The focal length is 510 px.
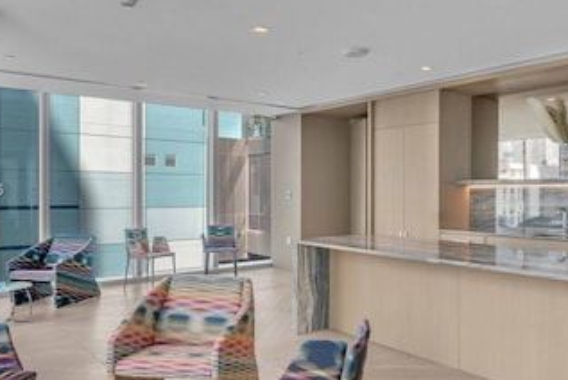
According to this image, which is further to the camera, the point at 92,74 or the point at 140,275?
the point at 140,275

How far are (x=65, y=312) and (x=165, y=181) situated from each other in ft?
9.64

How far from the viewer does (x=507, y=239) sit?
558cm

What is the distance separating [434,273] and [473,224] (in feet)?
8.64

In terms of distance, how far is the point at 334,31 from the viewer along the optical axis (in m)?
4.21

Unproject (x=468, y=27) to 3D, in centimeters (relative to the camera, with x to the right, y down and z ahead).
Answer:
(150, -130, 397)

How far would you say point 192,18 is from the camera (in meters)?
4.06

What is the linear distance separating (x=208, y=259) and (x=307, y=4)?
574cm

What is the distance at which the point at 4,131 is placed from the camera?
743 cm

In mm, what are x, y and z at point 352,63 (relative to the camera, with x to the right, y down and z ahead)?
(736, -1314, 5290)

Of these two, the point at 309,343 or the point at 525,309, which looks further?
the point at 525,309

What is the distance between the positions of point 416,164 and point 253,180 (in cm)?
384

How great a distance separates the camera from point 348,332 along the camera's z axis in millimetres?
4913

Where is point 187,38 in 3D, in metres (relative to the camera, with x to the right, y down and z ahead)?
(-0.81, -1.31, 4.59)

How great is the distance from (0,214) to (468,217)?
246 inches

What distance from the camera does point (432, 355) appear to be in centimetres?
402

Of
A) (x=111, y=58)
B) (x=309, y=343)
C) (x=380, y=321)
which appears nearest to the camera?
(x=309, y=343)

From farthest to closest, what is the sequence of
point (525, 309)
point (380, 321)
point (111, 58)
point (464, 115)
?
point (464, 115) > point (111, 58) > point (380, 321) > point (525, 309)

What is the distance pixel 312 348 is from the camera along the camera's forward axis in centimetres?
257

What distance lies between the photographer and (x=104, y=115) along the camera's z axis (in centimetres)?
810

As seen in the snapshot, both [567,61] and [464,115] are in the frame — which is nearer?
[567,61]

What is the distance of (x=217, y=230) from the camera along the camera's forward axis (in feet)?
28.3

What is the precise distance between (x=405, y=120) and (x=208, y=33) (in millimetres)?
3215
